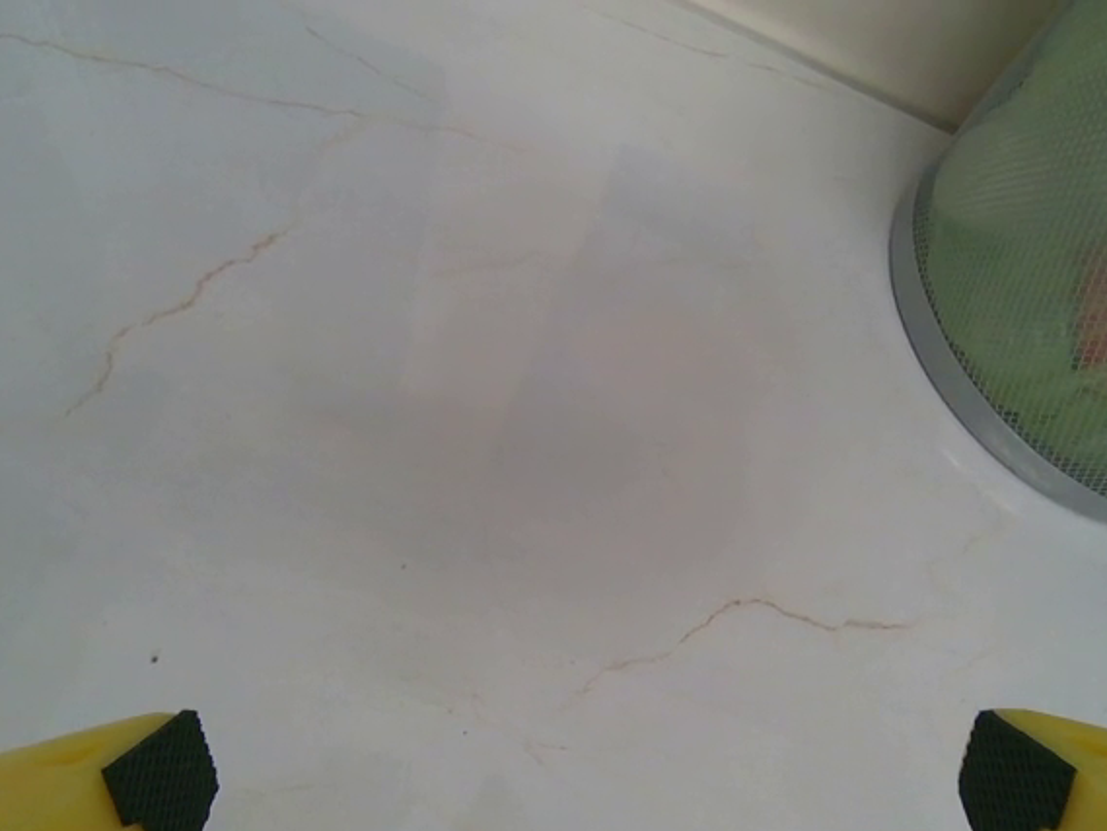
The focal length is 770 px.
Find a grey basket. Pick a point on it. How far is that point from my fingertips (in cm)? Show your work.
Where the fingertips would meet: at (582, 750), depth ≈ 9.4 cm
Grey basket: at (1041, 242), depth ≈ 27.4 cm
Ahead = object depth - fingertip depth = 27.4 - 9.4 = 18.0 cm
Right of the fingertips ≈ 16.9 cm
Down from the fingertips ≈ -11.6 cm
Total distance = √(ahead² + right² + down²) = √(18.0² + 16.9² + (-11.6)²) = 27.3 cm
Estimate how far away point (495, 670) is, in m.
0.236
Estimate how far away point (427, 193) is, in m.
0.299
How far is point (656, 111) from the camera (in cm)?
35.3
